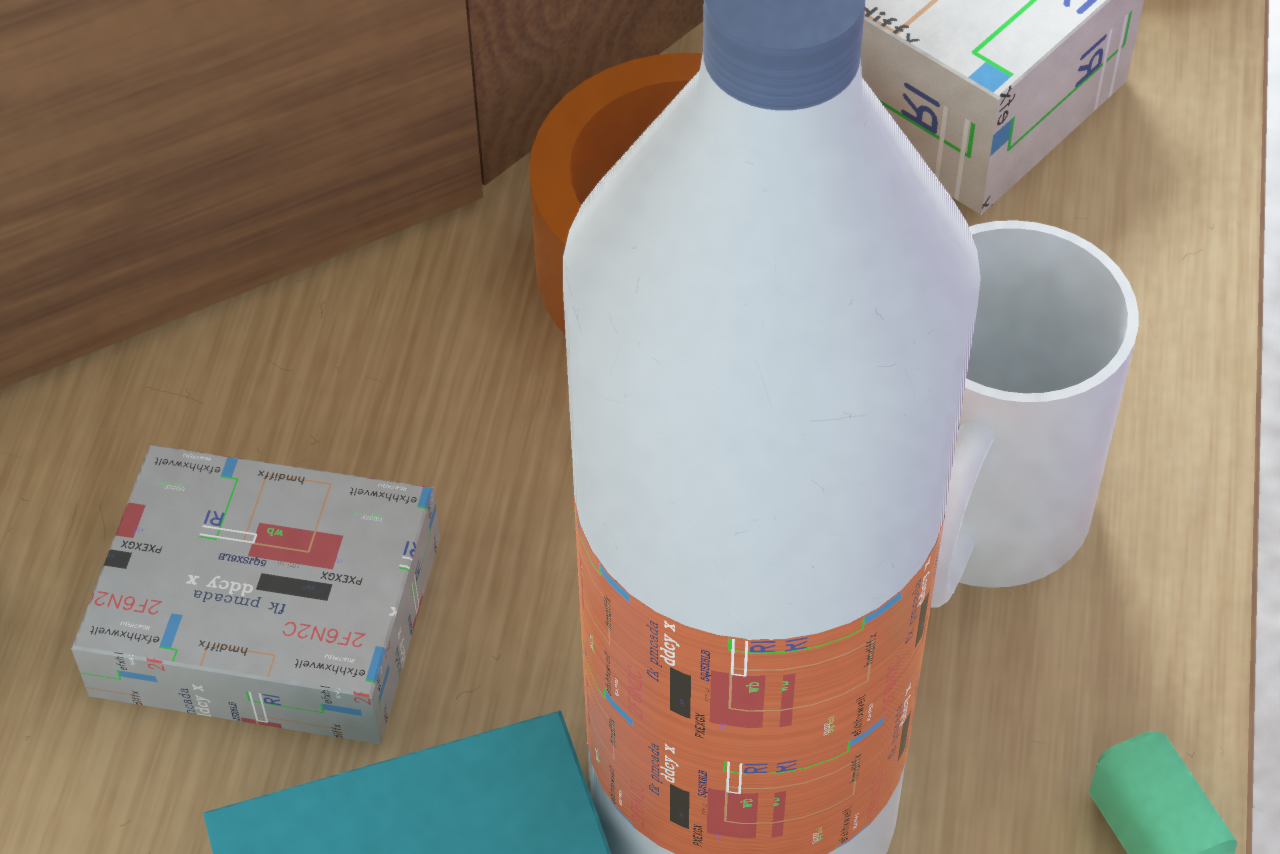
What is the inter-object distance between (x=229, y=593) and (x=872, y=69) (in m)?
0.283

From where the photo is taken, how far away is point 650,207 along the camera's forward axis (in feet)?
1.595

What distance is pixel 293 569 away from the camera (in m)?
0.717

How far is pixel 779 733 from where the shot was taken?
1.927ft

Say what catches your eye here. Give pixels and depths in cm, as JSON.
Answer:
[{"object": "bottle", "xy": [762, 445], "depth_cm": 49.4}, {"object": "mug", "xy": [1034, 439], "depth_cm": 68.4}]

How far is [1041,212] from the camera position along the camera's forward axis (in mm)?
835

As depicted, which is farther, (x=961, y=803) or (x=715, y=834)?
(x=961, y=803)

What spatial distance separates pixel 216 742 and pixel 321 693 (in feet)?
0.138

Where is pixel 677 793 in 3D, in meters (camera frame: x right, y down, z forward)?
(0.009, 0.093, 0.621)

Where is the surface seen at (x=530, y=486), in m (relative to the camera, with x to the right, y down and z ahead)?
(-0.034, 0.019, 0.769)

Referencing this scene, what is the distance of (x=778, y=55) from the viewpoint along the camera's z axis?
0.447m

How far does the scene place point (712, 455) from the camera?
1.640 feet

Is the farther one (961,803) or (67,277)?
(67,277)

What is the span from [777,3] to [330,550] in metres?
0.314

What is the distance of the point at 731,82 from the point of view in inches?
18.01

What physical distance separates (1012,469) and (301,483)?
21.1 cm

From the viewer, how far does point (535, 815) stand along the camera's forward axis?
660 millimetres

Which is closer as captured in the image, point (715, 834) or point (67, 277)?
point (715, 834)
